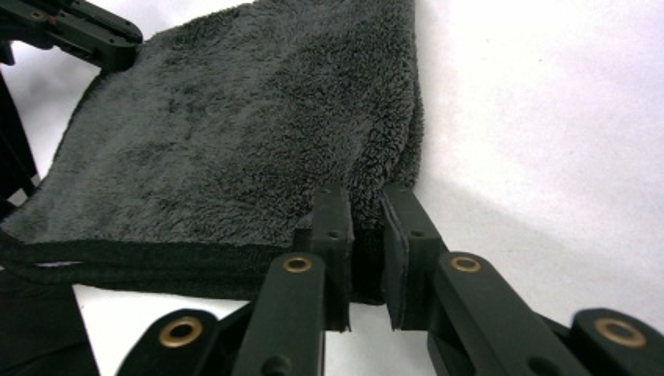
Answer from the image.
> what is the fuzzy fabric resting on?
the fuzzy fabric is lying on a white surface.
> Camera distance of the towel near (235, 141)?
approximately 12.9 centimeters
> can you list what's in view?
dark grey towel, black gripper fingers, another black gripper, white surface
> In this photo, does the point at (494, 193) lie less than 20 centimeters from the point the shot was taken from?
yes
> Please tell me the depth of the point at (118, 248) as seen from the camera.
approximately 12.6 centimeters
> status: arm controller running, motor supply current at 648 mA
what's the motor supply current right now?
the motor supply current is 648 mA.
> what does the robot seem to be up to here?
it looks like it's handling or folding a piece of cloth.
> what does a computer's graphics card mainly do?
it mainly renders images and video so they can be shown on a screen.
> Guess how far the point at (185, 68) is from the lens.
approximately 18.1 centimeters
